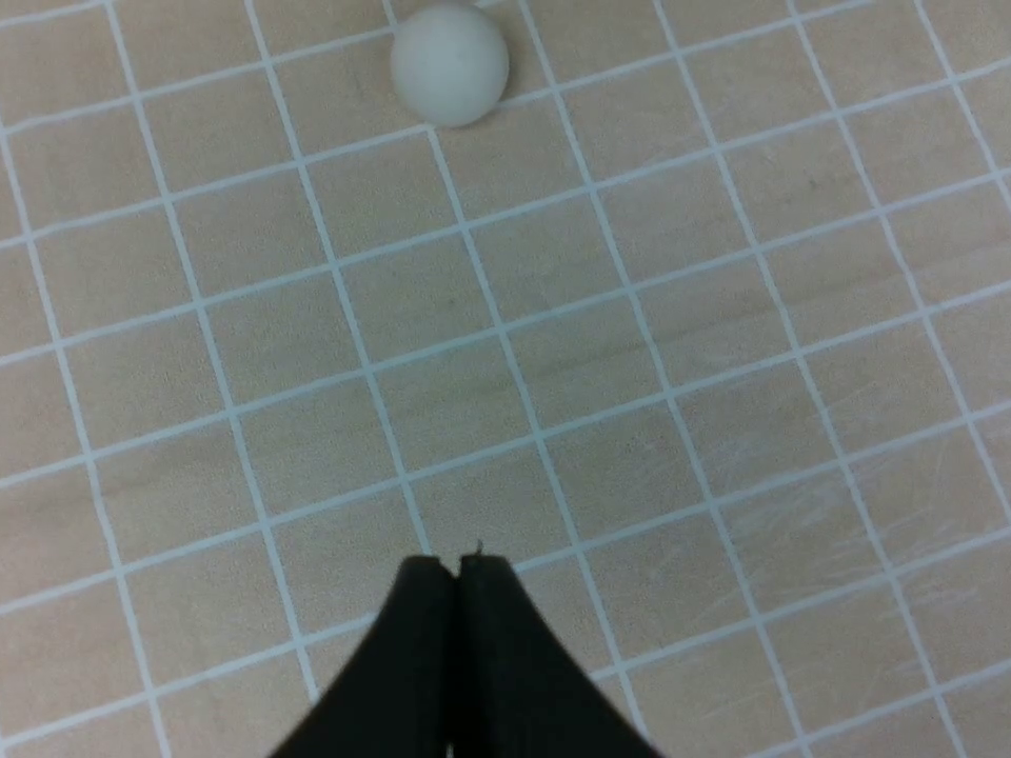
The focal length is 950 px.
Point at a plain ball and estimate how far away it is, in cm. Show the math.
Position in the image: (451, 54)
Edges: (391, 64), (508, 64)
Size in pixels = 508 − 391 = 117 px
Real size ≈ 3.9 cm
Distance from the camera = focal length × real size / size in pixels = 950 × 3.9 / 117 = 31.7 cm
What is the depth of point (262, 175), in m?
0.332
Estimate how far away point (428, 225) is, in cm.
33.1
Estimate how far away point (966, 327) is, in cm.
33.5
